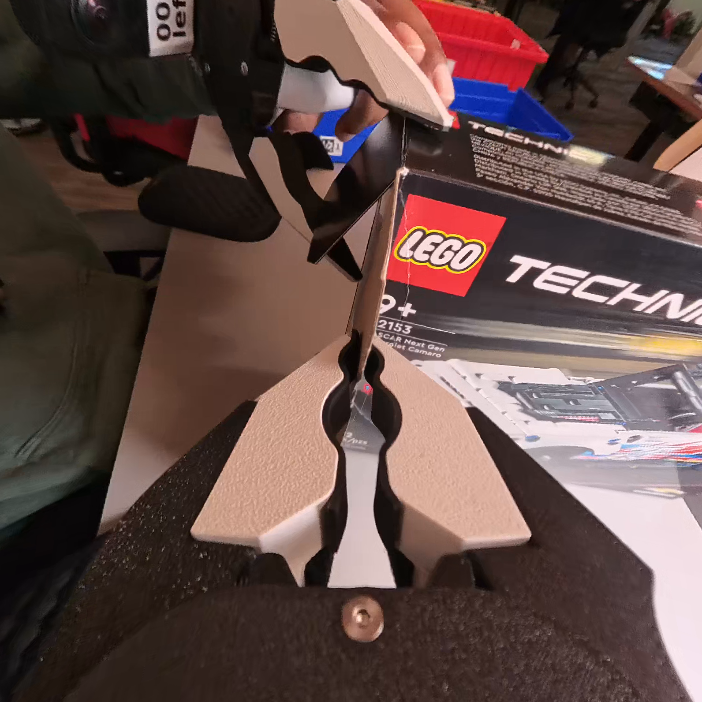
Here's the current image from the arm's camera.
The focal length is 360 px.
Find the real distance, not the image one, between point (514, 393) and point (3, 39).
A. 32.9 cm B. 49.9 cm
B
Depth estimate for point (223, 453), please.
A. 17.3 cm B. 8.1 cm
B
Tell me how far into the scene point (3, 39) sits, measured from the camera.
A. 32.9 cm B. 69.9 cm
A
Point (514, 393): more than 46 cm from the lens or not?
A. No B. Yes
A
